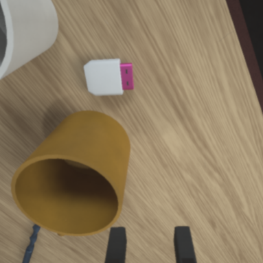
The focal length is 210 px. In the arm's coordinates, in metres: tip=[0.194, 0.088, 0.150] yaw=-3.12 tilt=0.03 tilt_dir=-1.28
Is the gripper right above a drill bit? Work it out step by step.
Drill bit: pixel (30, 246)
Going straight down, the gripper lands at: (149, 144)
Offset right in the image ≈ -0.189 m
Offset up in the image ≈ -0.172 m
Image right, in the arm's axes = (cos(yaw), sin(yaw)) = (cos(-3.12), sin(-3.12)) = (-1.000, -0.022)
Image up, in the arm's axes = (-sin(yaw), cos(yaw)) = (0.022, -1.000)
Move = offset right · image right + offset up · image up = -0.189 · (-1.000, -0.022) + (-0.172) · (0.022, -1.000) = (0.185, 0.176) m
New position = tip + move = (0.194, 0.088) + (0.185, 0.176) = (0.379, 0.264) m
Distance to move = √(0.185² + 0.176²) = 0.255 m
Lined up (within 0.02 m)? 0.255 ≥ 0.02, so no
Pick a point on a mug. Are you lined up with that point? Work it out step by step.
Mug: pixel (75, 184)
Going straight down, the gripper lands at: (149, 144)
Offset right in the image ≈ -0.084 m
Offset up in the image ≈ -0.034 m
Image right, in the arm's axes = (cos(yaw), sin(yaw)) = (cos(-3.12), sin(-3.12)) = (-1.000, -0.022)
Image up, in the arm's axes = (-sin(yaw), cos(yaw)) = (0.022, -1.000)
Move = offset right · image right + offset up · image up = -0.084 · (-1.000, -0.022) + (-0.034) · (0.022, -1.000) = (0.083, 0.036) m
New position = tip + move = (0.194, 0.088) + (0.083, 0.036) = (0.277, 0.124) m
Distance to move = √(0.083² + 0.036²) = 0.090 m
Lined up (within 0.02 m)? 0.090 ≥ 0.02, so no
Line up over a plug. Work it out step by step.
Plug: pixel (108, 77)
Going straight down, the gripper lands at: (149, 144)
Offset right in the image ≈ -0.034 m
Offset up in the image ≈ 0.075 m
Image right, in the arm's axes = (cos(yaw), sin(yaw)) = (cos(-3.12), sin(-3.12)) = (-1.000, -0.022)
Image up, in the arm's axes = (-sin(yaw), cos(yaw)) = (0.022, -1.000)
Move = offset right · image right + offset up · image up = -0.034 · (-1.000, -0.022) + 0.075 · (0.022, -1.000) = (0.036, -0.074) m
New position = tip + move = (0.194, 0.088) + (0.036, -0.074) = (0.230, 0.014) m
Distance to move = √(0.036² + (-0.074)²) = 0.082 m
Lined up already (within 0.02 m)? 0.082 ≥ 0.02, so no
